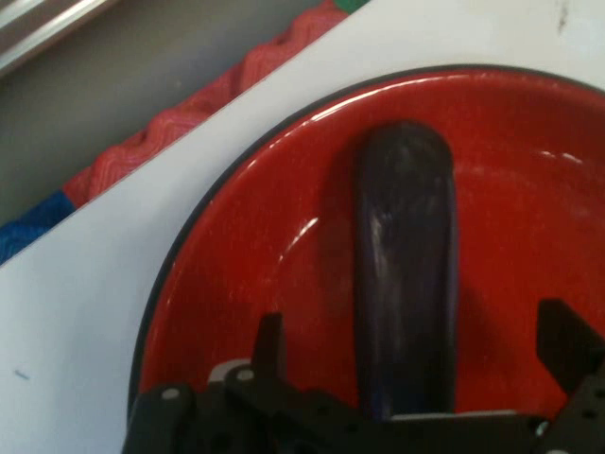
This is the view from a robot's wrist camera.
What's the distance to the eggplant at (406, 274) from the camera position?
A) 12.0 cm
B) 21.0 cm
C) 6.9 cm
B) 21.0 cm
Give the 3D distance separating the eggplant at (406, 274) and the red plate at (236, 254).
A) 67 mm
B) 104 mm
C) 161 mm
A) 67 mm
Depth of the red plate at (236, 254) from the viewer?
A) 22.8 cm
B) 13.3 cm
A) 22.8 cm
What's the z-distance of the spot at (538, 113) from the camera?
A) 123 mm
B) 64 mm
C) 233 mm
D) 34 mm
C) 233 mm
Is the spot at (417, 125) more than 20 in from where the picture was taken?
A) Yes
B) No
B) No
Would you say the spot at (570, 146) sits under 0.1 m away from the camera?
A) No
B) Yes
A) No
